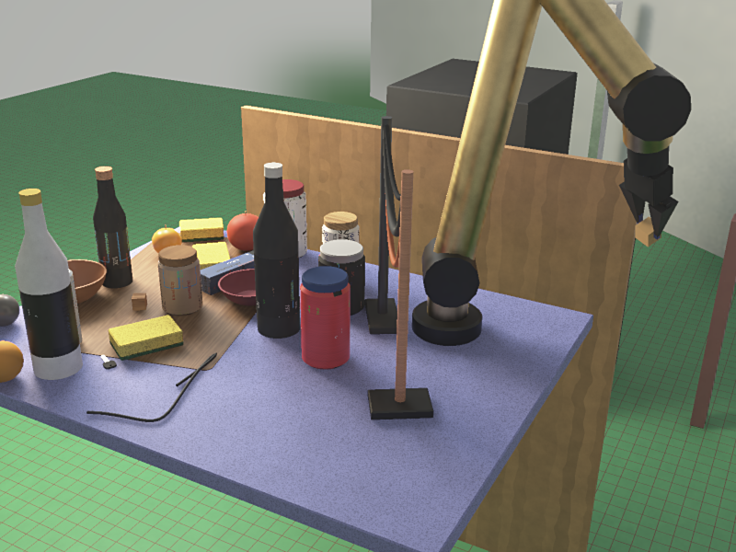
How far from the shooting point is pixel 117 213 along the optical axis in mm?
1613

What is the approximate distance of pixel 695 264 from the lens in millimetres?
3927

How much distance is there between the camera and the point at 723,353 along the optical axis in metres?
3.191

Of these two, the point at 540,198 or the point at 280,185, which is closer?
the point at 280,185

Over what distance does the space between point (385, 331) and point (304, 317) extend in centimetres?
19.3

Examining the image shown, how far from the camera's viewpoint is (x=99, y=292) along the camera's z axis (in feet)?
5.406

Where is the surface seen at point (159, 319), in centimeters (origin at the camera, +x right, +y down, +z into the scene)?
(-36.1, 7.6, 149.0)

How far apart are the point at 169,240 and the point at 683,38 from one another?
10.008 ft

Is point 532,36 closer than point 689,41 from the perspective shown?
Yes

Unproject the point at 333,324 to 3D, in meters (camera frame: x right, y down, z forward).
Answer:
(-0.055, 0.077, 1.364)

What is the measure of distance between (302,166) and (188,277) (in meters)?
0.623

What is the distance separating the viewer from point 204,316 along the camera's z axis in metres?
1.564

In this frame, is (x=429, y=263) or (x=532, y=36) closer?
(x=532, y=36)

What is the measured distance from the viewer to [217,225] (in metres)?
1.885

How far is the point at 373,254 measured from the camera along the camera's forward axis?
206.8 centimetres

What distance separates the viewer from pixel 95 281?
1575 millimetres

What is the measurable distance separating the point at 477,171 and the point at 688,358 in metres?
2.104
